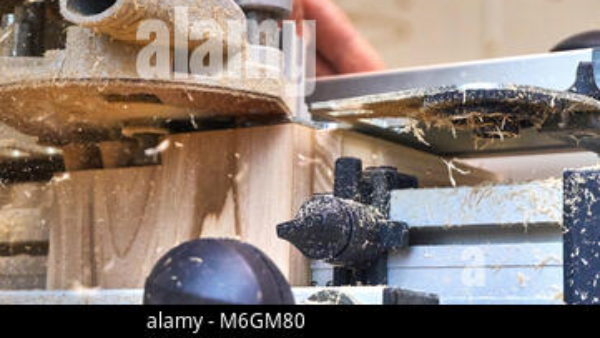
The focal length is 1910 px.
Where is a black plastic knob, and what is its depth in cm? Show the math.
Position in the image: (216, 275)
Endpoints: (148, 275), (285, 278)
Size in pixels = √((285 - 148)² + (278 - 275)²) = 137 px
Physical size ≈ 5.6 cm
Distance from the camera = focal length × physical size / size in pixels = 1910 × 5.6 / 137 = 78.1 cm
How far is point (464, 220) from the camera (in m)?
0.930
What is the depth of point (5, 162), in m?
1.143
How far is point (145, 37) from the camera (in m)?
0.956
